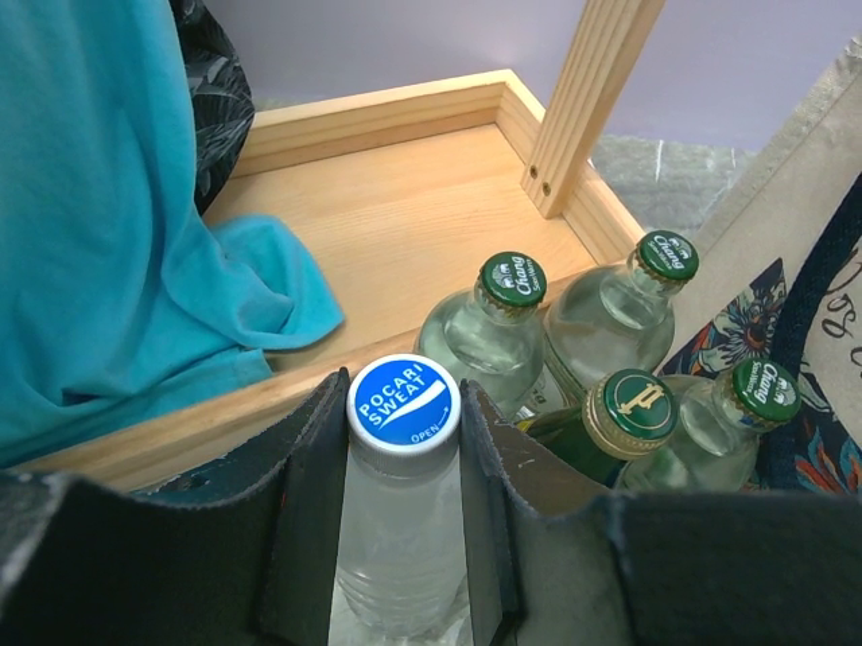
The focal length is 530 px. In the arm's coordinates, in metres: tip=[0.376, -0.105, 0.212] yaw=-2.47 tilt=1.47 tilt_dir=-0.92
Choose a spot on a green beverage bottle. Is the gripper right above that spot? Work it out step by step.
Green beverage bottle: at (482, 333)
Spot straight below the gripper: (408, 388)
Error right in the picture ~ 0.037 m
Error up in the picture ~ 0.056 m
Picture right, in the arm's axes = (cos(yaw), sin(yaw)) = (cos(-2.47), sin(-2.47)) = (-0.783, -0.622)
Picture up, in the arm's axes = (-sin(yaw), cos(yaw)) = (0.622, -0.783)
Move = error right * picture right + error up * picture up = 0.037 * (-0.783, -0.622) + 0.056 * (0.622, -0.783) = (0.006, -0.067) m
New position = tip + move = (0.376, -0.105) + (0.006, -0.067) = (0.382, -0.172) m
Distance to move = sqrt(0.006**2 + (-0.067)**2) = 0.067 m
Lined up (within 0.02 m)? 0.067 >= 0.02, so no
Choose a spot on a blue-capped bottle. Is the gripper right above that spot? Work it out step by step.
Blue-capped bottle: at (406, 417)
Spot straight below the gripper: (408, 388)
Error right in the picture ~ -0.002 m
Error up in the picture ~ -0.016 m
Picture right, in the arm's axes = (cos(yaw), sin(yaw)) = (cos(-2.47), sin(-2.47)) = (-0.783, -0.622)
Picture up, in the arm's axes = (-sin(yaw), cos(yaw)) = (0.622, -0.783)
Move = error right * picture right + error up * picture up = -0.002 * (-0.783, -0.622) + (-0.016) * (0.622, -0.783) = (-0.008, 0.014) m
New position = tip + move = (0.376, -0.105) + (-0.008, 0.014) = (0.368, -0.091) m
Distance to move = sqrt((-0.008)**2 + 0.014**2) = 0.016 m
Lined up (within 0.02 m)? 0.016 < 0.02, so yes
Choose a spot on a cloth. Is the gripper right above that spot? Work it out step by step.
Cloth: at (132, 308)
Spot straight below the gripper: (408, 388)
Error right in the picture ~ -0.147 m
Error up in the picture ~ 0.105 m
Picture right, in the arm's axes = (cos(yaw), sin(yaw)) = (cos(-2.47), sin(-2.47)) = (-0.783, -0.622)
Picture up, in the arm's axes = (-sin(yaw), cos(yaw)) = (0.622, -0.783)
Move = error right * picture right + error up * picture up = -0.147 * (-0.783, -0.622) + 0.105 * (0.622, -0.783) = (0.180, 0.009) m
New position = tip + move = (0.376, -0.105) + (0.180, 0.009) = (0.556, -0.096) m
Distance to move = sqrt(0.180**2 + 0.009**2) = 0.180 m
Lined up (within 0.02 m)? 0.180 >= 0.02, so no
